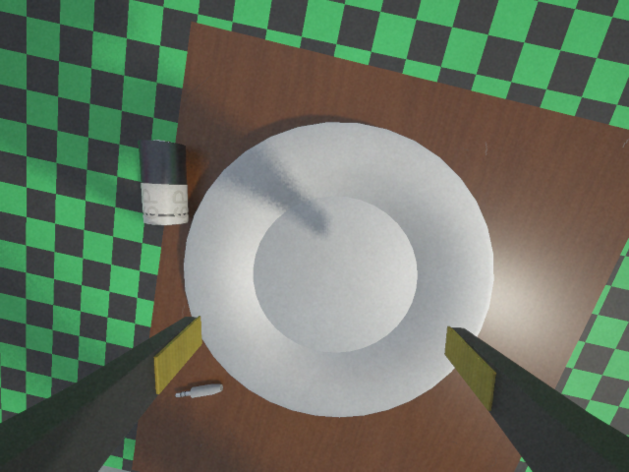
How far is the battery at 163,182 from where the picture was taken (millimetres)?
The battery at 163,182 sits about 160 mm away.
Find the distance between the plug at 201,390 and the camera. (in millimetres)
Around 208 mm.
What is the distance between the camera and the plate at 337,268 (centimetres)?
18.6 cm or so.
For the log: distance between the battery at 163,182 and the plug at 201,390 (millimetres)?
About 160 mm, straight-line.
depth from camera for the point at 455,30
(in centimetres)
Roughly 15.9 cm.
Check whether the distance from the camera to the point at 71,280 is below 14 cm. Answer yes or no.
No.
